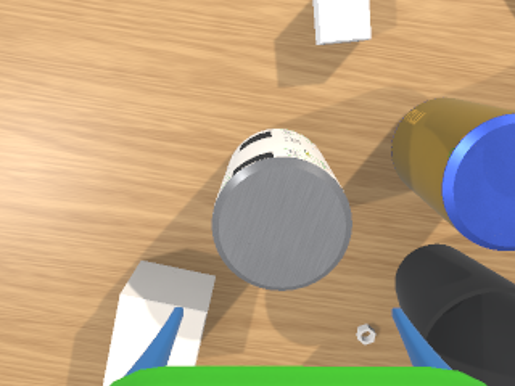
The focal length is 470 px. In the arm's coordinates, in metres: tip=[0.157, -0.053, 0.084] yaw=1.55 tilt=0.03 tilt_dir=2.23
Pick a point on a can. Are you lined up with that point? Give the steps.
Can: pixel (280, 213)
Going straight down, the gripper lands at: (279, 219)
Error right in the picture ≈ 0.001 m
Error up in the picture ≈ 0.004 m
Picture right, in the arm's axes = (cos(yaw), sin(yaw)) = (cos(1.55), sin(1.55)) = (0.021, 1.000)
Picture up, in the arm's axes = (-sin(yaw), cos(yaw)) = (-1.000, 0.021)
Move = error right × picture right + error up × picture up = 0.001 × (0.021, 1.000) + 0.004 × (-1.000, 0.021) = (-0.004, 0.001) m
Target = tip + move = (0.157, -0.053) + (-0.004, 0.001) = (0.153, -0.052) m
Distance to move = √((-0.004)² + 0.001²) = 0.004 m
Lined up (within 0.02 m)? 0.004 < 0.02, so yes
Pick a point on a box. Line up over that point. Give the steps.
Box: pixel (152, 311)
Going straight down, the gripper lands at: (279, 219)
Error right in the picture ≈ -0.082 m
Error up in the picture ≈ -0.083 m
Picture right, in the arm's axes = (cos(yaw), sin(yaw)) = (cos(1.55), sin(1.55)) = (0.021, 1.000)
Picture up, in the arm's axes = (-sin(yaw), cos(yaw)) = (-1.000, 0.021)
Move = error right × picture right + error up × picture up = -0.082 × (0.021, 1.000) + (-0.083) × (-1.000, 0.021) = (0.081, -0.084) m
Target = tip + move = (0.157, -0.053) + (0.081, -0.084) = (0.238, -0.137) m
Distance to move = √(0.081² + (-0.084)²) = 0.117 m
Lined up already (within 0.02 m)? 0.117 ≥ 0.02, so no
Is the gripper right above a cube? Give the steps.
Cube: pixel (341, 16)
Going straight down, the gripper lands at: (279, 219)
Error right in the picture ≈ 0.042 m
Error up in the picture ≈ 0.108 m
Picture right, in the arm's axes = (cos(yaw), sin(yaw)) = (cos(1.55), sin(1.55)) = (0.021, 1.000)
Picture up, in the arm's axes = (-sin(yaw), cos(yaw)) = (-1.000, 0.021)
Move = error right × picture right + error up × picture up = 0.042 × (0.021, 1.000) + 0.108 × (-1.000, 0.021) = (-0.107, 0.044) m
Target = tip + move = (0.157, -0.053) + (-0.107, 0.044) = (0.050, -0.009) m
Distance to move = √((-0.107)² + 0.044²) = 0.116 m
Lined up (within 0.02 m)? 0.116 ≥ 0.02, so no
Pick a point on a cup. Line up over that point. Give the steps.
Cup: pixel (483, 325)
Going straight down, the gripper lands at: (279, 219)
Error right in the picture ≈ 0.150 m
Error up in the picture ≈ -0.108 m
Picture right, in the arm's axes = (cos(yaw), sin(yaw)) = (cos(1.55), sin(1.55)) = (0.021, 1.000)
Picture up, in the arm's axes = (-sin(yaw), cos(yaw)) = (-1.000, 0.021)
Move = error right × picture right + error up × picture up = 0.150 × (0.021, 1.000) + (-0.108) × (-1.000, 0.021) = (0.111, 0.148) m
Target = tip + move = (0.157, -0.053) + (0.111, 0.148) = (0.268, 0.095) m
Distance to move = √(0.111² + 0.148²) = 0.185 m
Lined up already (within 0.02 m)? 0.185 ≥ 0.02, so no
